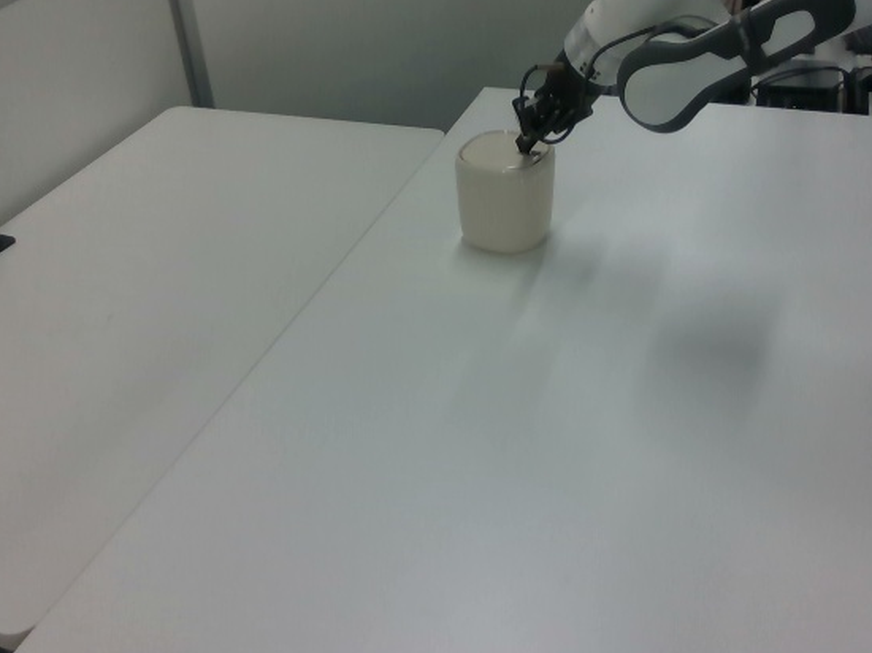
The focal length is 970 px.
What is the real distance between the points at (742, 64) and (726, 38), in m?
0.03
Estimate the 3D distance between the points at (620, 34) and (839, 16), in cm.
26.1
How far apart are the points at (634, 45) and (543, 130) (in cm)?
21.1
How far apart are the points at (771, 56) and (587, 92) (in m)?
0.28
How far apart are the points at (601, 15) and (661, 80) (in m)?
0.15
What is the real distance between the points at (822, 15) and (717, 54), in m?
0.10
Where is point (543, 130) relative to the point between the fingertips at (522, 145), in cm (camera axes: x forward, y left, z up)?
-3.8, -2.4, 1.1
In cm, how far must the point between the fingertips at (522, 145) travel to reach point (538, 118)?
6.9
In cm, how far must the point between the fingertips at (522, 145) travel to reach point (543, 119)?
6.9
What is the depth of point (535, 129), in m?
1.30
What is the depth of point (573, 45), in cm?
116.9
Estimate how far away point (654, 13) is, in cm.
108.3
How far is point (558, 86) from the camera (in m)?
1.21
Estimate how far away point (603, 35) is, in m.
1.13
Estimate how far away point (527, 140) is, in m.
1.33
